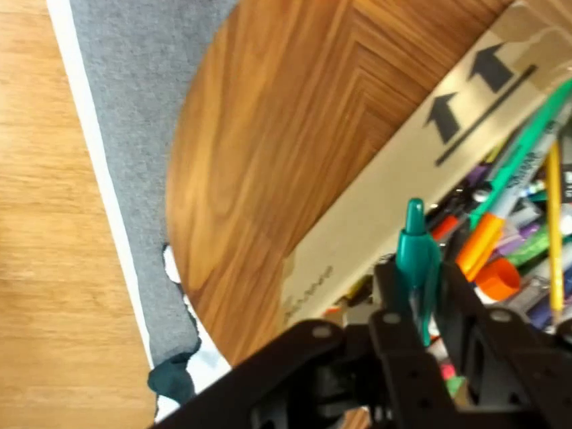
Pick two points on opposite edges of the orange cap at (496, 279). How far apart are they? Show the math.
True span ≈ 2.8 cm
Edges: (485, 264), (509, 297)
Span in the image = sqrt((509 - 485)^2 + (297 - 264)^2) = 41 px
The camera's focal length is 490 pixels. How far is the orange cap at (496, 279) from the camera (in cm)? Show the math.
Distance = focal length * true span / span in the image = 490 * 2.8 / 41 = 33.5 cm
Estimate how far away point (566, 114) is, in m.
0.271
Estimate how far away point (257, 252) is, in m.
0.381
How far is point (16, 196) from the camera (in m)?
1.419
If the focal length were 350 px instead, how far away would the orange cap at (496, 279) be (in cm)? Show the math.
Distance = focal length * true span / span in the image = 350 * 2.8 / 41 = 23.9 cm
